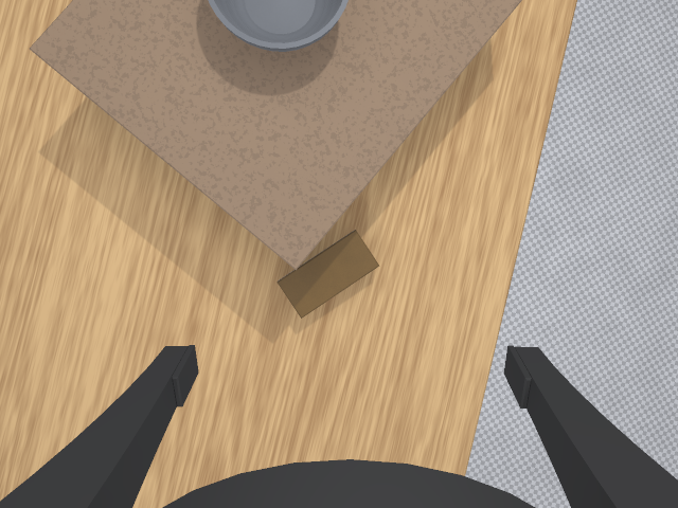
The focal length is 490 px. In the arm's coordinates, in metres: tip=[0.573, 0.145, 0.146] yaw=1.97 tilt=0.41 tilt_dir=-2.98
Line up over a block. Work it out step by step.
Block: at (327, 273)
Going straight down, the gripper lands at: (318, 292)
Error right in the image ≈ 0.008 m
Error up in the image ≈ 0.014 m
Image right, in the arm's axes = (cos(yaw), sin(yaw)) = (cos(1.97), sin(1.97)) = (-0.389, 0.921)
Image up, in the arm's axes = (-sin(yaw), cos(yaw)) = (-0.921, -0.389)
Move = error right × image right + error up × image up = 0.008 × (-0.389, 0.921) + 0.014 × (-0.921, -0.389) = (-0.016, 0.002) m
Goal = tip + move = (0.573, 0.145) + (-0.016, 0.002) = (0.557, 0.147) m
Distance to move = √((-0.016)² + 0.002²) = 0.016 m
Already lined up (within 0.02 m)? 0.016 < 0.02, so yes
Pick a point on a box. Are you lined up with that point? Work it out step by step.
Box: at (270, 106)
Going straight down, the gripper lands at: (318, 292)
Error right in the image ≈ -0.031 m
Error up in the image ≈ 0.119 m
Image right, in the arm's axes = (cos(yaw), sin(yaw)) = (cos(1.97), sin(1.97)) = (-0.389, 0.921)
Image up, in the arm's axes = (-sin(yaw), cos(yaw)) = (-0.921, -0.389)
Move = error right × image right + error up × image up = -0.031 × (-0.389, 0.921) + 0.119 × (-0.921, -0.389) = (-0.098, -0.075) m
Goal = tip + move = (0.573, 0.145) + (-0.098, -0.075) = (0.475, 0.070) m
Distance to move = √((-0.098)² + (-0.075)²) = 0.123 m
Lined up (within 0.02 m)? 0.123 ≥ 0.02, so no
